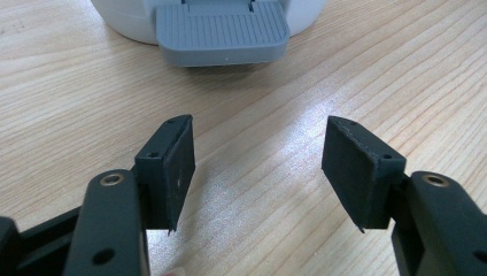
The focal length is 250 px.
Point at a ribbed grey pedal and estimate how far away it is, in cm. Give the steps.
Pixel: (214, 31)
Endpoints: (156, 33), (288, 33)
Span in the image = 288 - 156 = 132 px
Real span ~ 6.5 cm
Depth = focal length * real span / span in the image = 250 * 6.5 / 132 = 12.3 cm
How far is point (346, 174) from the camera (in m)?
0.089
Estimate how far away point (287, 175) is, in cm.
12.1
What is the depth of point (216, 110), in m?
0.136
